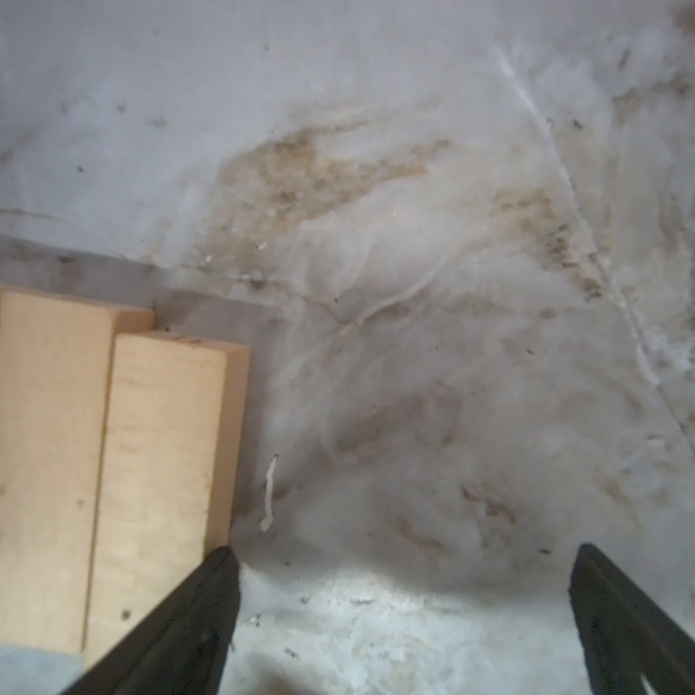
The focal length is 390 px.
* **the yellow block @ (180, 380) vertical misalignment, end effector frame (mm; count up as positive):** +43
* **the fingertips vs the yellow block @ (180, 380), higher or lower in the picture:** lower
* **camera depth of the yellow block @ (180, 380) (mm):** 85
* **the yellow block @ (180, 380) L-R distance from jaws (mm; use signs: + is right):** -47
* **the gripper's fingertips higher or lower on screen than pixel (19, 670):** higher
